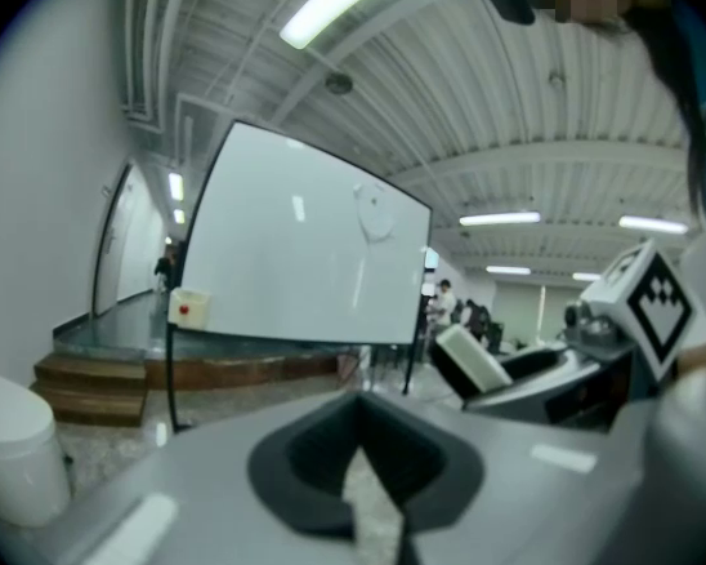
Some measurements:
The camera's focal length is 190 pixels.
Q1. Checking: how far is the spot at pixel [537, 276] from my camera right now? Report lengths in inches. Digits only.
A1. 152.4

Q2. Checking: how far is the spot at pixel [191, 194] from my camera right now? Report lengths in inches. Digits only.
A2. 110.8

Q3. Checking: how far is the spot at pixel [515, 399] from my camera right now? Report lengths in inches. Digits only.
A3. 3.3

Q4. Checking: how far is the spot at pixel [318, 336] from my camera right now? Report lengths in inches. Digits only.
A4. 33.2

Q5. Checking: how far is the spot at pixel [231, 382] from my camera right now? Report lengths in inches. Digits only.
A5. 61.7

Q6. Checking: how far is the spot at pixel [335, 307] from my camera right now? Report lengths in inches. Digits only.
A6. 34.7

